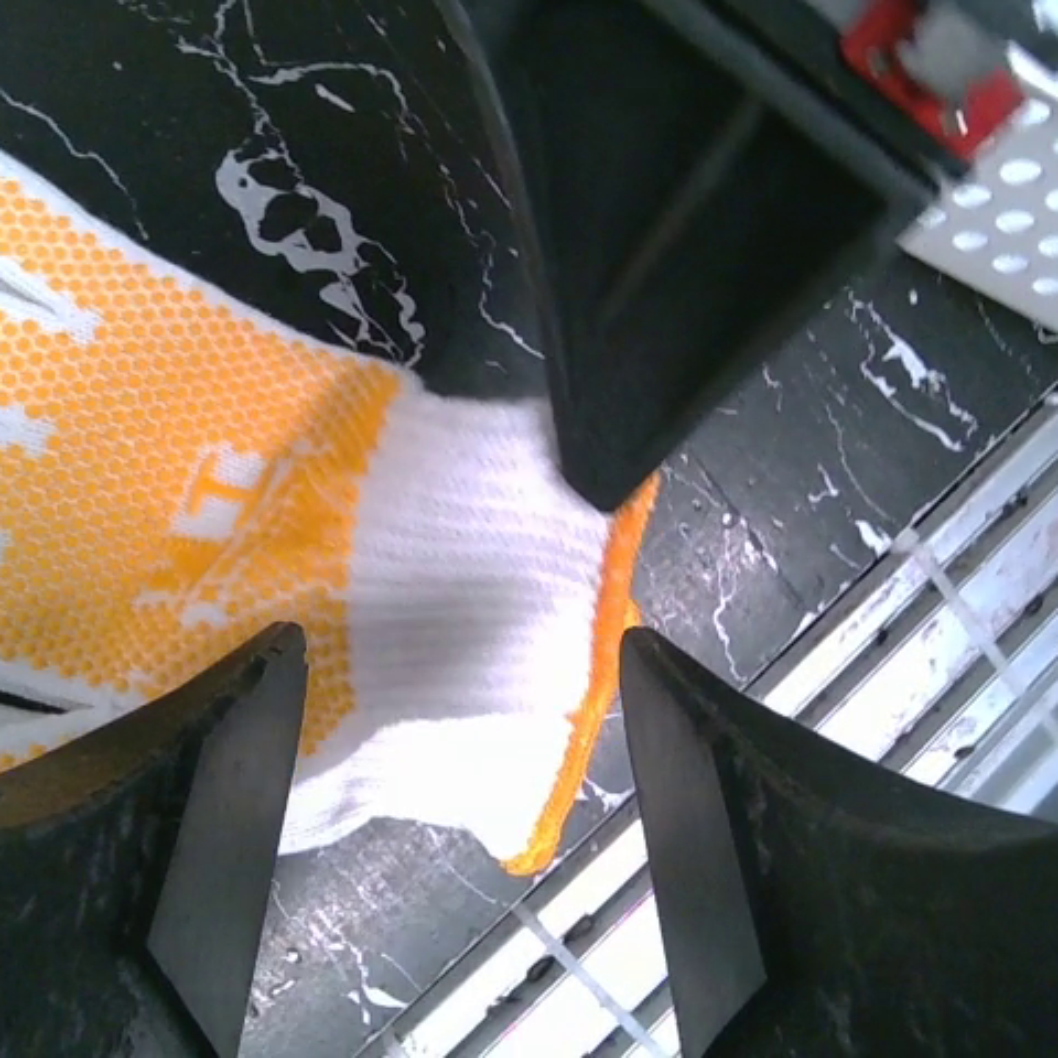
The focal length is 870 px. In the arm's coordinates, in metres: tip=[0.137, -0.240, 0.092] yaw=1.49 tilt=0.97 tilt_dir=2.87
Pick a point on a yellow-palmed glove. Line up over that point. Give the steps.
Yellow-palmed glove: at (65, 468)
Where the gripper would land: (404, 632)
Offset right in the image ≈ -0.077 m
Offset up in the image ≈ 0.038 m
Image right, in the arm's axes = (cos(yaw), sin(yaw)) = (cos(1.49), sin(1.49)) = (0.081, 0.997)
Image up, in the arm's axes = (-sin(yaw), cos(yaw)) = (-0.997, 0.081)
Move = offset right · image right + offset up · image up = -0.077 · (0.081, 0.997) + 0.038 · (-0.997, 0.081) = (-0.044, -0.074) m
New position = tip + move = (0.137, -0.240) + (-0.044, -0.074) = (0.093, -0.314) m
Distance to move = √((-0.044)² + (-0.074)²) = 0.086 m
Lined up already (within 0.02 m)? 0.086 ≥ 0.02, so no
